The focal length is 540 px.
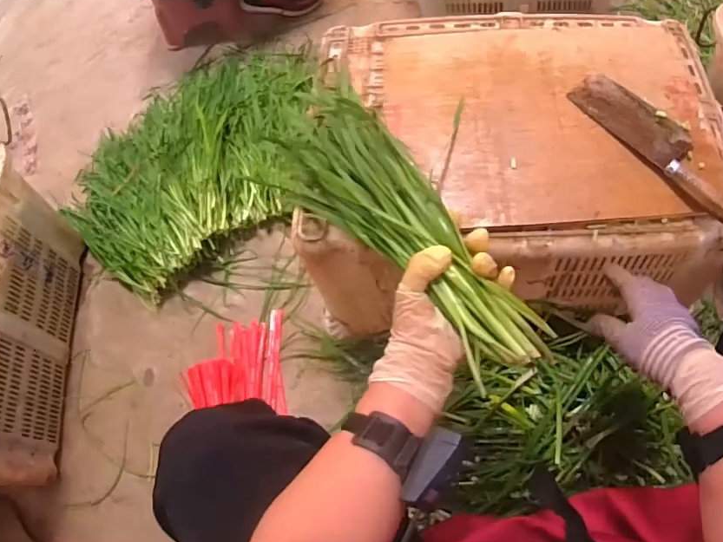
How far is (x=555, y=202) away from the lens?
0.589 m

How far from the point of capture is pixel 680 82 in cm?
62.5

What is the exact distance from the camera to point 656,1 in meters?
1.150

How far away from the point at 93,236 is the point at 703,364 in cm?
118.6

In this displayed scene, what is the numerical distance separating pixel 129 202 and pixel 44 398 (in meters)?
0.467

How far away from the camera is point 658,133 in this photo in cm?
58.6

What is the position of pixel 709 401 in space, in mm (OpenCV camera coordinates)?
(282, 118, 363)

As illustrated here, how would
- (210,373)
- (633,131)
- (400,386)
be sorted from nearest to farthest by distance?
(400,386)
(633,131)
(210,373)

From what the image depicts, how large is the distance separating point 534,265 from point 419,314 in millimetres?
207

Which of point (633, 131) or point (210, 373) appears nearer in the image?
point (633, 131)

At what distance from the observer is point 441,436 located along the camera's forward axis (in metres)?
0.420

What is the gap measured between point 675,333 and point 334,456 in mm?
313

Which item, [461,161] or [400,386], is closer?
[400,386]

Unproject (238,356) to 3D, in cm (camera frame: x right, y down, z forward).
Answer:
(-22.9, 16.4, 97.7)

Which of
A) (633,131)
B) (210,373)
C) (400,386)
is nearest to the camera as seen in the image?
(400,386)

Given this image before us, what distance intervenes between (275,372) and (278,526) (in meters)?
0.593

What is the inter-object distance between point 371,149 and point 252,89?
2.450 ft

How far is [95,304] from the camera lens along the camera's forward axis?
1.108 metres

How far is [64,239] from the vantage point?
106.6cm

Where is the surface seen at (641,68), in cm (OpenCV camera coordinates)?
(39.6, -27.5, 63.8)

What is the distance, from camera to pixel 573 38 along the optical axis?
2.187ft

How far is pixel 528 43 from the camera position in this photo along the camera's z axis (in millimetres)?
678
